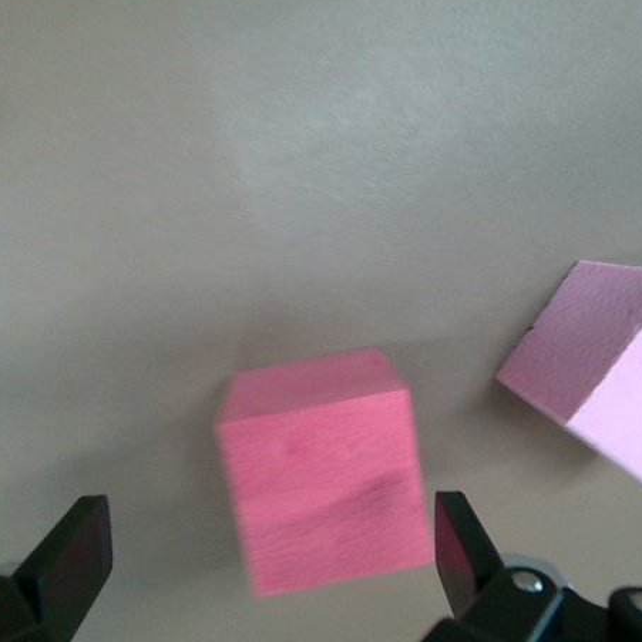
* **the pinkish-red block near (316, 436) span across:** 58 mm
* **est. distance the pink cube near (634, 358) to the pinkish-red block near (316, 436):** 103 mm
